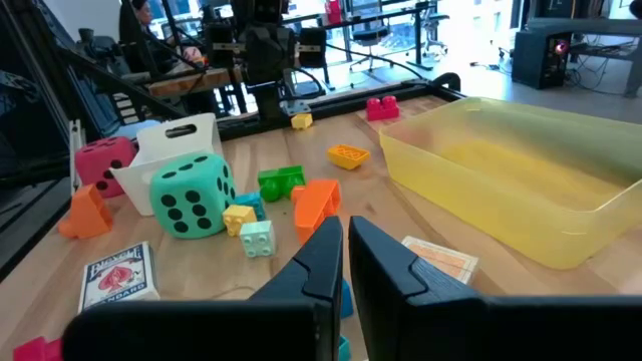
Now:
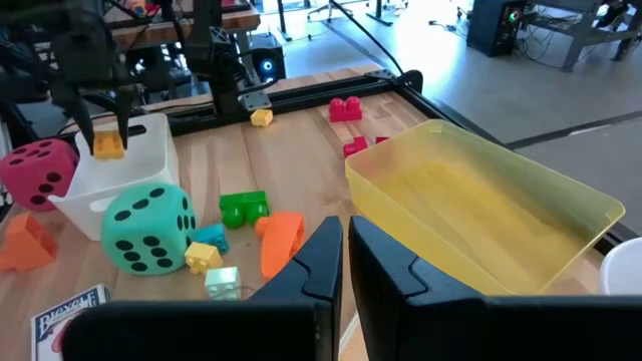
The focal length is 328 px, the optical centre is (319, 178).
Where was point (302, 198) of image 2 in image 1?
[338, 176]
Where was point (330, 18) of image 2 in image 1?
[371, 68]
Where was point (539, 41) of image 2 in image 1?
[592, 71]
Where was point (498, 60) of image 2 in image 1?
[548, 92]
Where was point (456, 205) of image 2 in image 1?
[501, 173]
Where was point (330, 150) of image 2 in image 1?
[367, 141]
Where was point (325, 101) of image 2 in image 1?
[362, 106]
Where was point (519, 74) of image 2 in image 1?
[573, 103]
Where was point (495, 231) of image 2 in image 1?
[547, 191]
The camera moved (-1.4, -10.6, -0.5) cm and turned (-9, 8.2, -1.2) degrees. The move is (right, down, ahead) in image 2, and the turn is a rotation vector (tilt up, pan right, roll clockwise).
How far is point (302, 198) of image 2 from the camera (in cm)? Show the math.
Match in image 1: (338, 176)
Lens distortion: small
With the camera's turn undone = (338, 176) rotated by (9, -8.2, 1.2) degrees = (291, 124)
Parallax in y = 124 - 198 = -74 px
Pixels from centre = 124 - 178 = -54 px
Depth = (focal length · move down - pixels from centre · move ahead) / parallax = (328 · (-10.6) - (-54) · (-0.5)) / (-74) = (-3476.8 - 27) / (-74) = -3503.8 / (-74) = 47.3 cm
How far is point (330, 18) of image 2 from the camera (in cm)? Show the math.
Match in image 1: (371, 68)
Lens distortion: small
With the camera's turn undone = (371, 68) rotated by (9, -8.2, 1.2) degrees = (328, 10)
Parallax in y = 10 - 18 = -8 px, too small to triangulate
Estimated depth ≈ 448.9 cm
